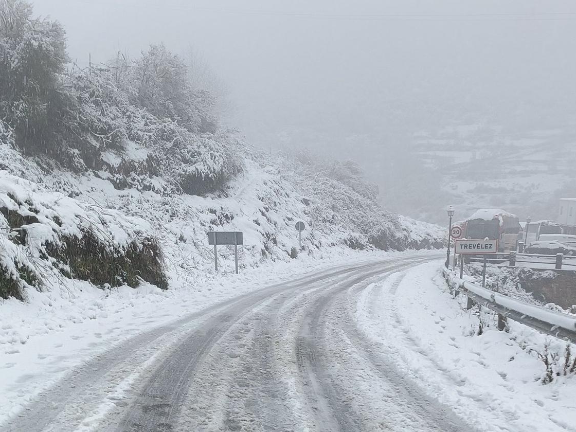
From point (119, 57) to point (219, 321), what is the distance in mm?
22821

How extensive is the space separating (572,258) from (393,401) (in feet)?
86.0

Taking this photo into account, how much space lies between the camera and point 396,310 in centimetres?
906

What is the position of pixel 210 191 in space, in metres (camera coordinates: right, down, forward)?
(-4.73, -1.48, 21.78)

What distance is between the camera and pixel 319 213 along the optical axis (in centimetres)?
3433

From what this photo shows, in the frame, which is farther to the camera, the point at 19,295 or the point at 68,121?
the point at 68,121

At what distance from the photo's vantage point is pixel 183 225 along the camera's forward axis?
683 inches

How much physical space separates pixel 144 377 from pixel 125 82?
2098cm

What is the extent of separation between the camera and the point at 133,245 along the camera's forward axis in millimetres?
10187

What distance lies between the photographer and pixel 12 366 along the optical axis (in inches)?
178

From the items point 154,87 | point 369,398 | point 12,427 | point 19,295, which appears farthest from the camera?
point 154,87

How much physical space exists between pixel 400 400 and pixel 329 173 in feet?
146

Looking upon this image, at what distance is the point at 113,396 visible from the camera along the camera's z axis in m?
3.81

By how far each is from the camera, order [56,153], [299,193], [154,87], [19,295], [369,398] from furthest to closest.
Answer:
[299,193]
[154,87]
[56,153]
[19,295]
[369,398]

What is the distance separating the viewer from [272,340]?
618 centimetres

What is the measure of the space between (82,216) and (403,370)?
8339 millimetres

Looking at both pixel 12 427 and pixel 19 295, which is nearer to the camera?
pixel 12 427

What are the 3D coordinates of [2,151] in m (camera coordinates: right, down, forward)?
(-10.35, -2.32, 12.90)

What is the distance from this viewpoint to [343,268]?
70.3 feet

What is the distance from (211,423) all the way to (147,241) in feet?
27.1

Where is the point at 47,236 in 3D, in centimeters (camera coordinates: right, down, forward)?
(-545, 47, 809)

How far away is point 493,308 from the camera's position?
6.50m

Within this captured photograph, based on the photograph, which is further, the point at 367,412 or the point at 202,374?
the point at 202,374
